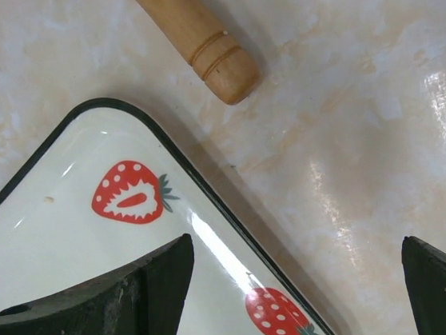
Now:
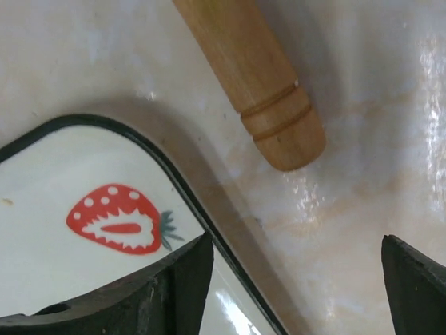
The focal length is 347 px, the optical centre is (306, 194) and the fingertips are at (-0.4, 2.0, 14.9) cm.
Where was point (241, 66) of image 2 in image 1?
[180, 23]
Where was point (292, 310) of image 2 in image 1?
[281, 249]
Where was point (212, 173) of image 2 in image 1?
[191, 133]
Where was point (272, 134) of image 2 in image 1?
[213, 68]
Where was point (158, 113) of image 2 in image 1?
[145, 94]
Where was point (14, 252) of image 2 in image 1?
[57, 245]
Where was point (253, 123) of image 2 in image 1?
[198, 64]
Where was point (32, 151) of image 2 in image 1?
[59, 144]
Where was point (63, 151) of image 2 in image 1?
[82, 139]
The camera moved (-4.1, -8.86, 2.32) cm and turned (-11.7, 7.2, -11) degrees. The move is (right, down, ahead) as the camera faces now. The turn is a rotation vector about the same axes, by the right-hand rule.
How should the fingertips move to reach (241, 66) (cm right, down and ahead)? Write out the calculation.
Same point in image 1: (180, 23)
Lens distortion: small
With the camera's turn undone = (180, 23) rotated by (11.7, -7.2, 11) degrees = (155, -121)
Parallax in y = -121 - 66 = -187 px
Pixels from centre = -121 - 194 = -315 px
Depth = (focal length * move down - pixels from centre * move ahead) / parallax = (347 * (-8.86) - (-315) * 2.32) / (-187) = (-3074.42 - (-730.8)) / (-187) = -2343.62 / (-187) = 12.5 cm
Right of the camera = (x - centre x) * depth / focal length = (241 - 306) * 12.5 / 347 = -2.3 cm
Down from the camera = (y - centre y) * depth / focal length = (66 - 194) * 12.5 / 347 = -4.6 cm
From the fingertips = (right, down, depth) - fingertips = (-2.3, -4.6, 12.5) - (-0.4, 2.0, 14.9) = (-1.9, -6.6, -2.4) cm
Between the fingers? no
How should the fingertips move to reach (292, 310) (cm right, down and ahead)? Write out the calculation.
Same point in image 1: (281, 249)
Lens distortion: small
With the camera's turn undone = (281, 249) rotated by (11.7, -7.2, 11) degrees = (234, 168)
Parallax in y = 168 - 310 = -142 px
Pixels from centre = 168 - 194 = -26 px
Depth = (focal length * move down - pixels from centre * move ahead) / parallax = (347 * (-8.86) - (-26) * 2.32) / (-142) = (-3074.42 - (-60.32)) / (-142) = -3014.1 / (-142) = 21.2 cm
Right of the camera = (x - centre x) * depth / focal length = (292 - 306) * 21.2 / 347 = -0.9 cm
Down from the camera = (y - centre y) * depth / focal length = (310 - 194) * 21.2 / 347 = 7.1 cm
From the fingertips = (right, down, depth) - fingertips = (-0.9, 7.1, 21.2) - (-0.4, 2.0, 14.9) = (-0.5, 5.1, 6.3) cm
Between the fingers? no
